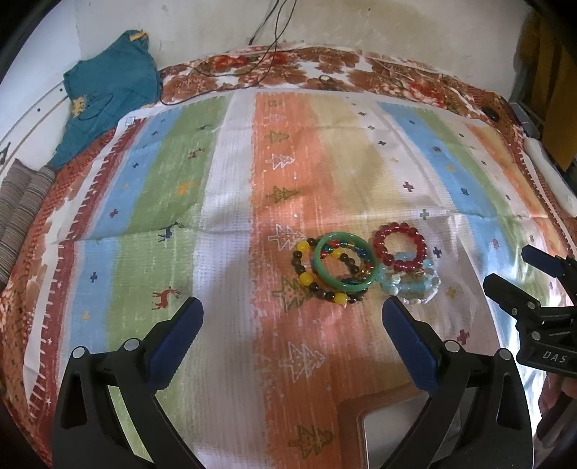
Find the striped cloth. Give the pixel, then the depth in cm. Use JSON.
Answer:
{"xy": [231, 173], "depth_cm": 30.4}

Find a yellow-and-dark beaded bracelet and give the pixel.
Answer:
(307, 278)

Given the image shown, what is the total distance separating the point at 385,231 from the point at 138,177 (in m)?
0.40

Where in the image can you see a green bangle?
(344,262)

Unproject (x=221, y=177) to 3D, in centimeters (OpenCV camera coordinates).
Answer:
(-10.2, -8.7, 29.9)

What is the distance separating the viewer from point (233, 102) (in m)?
0.43

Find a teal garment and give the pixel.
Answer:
(108, 94)

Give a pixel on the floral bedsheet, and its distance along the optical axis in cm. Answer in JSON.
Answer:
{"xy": [325, 69], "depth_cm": 55.3}

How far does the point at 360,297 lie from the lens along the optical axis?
0.716ft

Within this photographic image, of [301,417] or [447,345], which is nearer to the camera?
[447,345]

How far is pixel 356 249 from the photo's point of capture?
0.813 ft

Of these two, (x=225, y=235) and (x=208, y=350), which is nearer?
(x=208, y=350)

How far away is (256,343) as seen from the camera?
18.6cm

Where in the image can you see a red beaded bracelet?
(399, 246)

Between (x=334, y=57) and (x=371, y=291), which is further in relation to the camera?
(x=334, y=57)

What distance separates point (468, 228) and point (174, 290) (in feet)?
1.32

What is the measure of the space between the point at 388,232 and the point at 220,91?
550 millimetres

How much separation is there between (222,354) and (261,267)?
100mm

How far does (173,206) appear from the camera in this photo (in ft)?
0.88

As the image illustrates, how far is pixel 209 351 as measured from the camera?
0.585 ft

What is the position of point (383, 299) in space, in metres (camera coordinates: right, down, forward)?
(0.099, 0.066, 0.218)

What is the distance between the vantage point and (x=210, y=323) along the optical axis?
0.19 metres

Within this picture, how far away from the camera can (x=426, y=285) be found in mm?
216
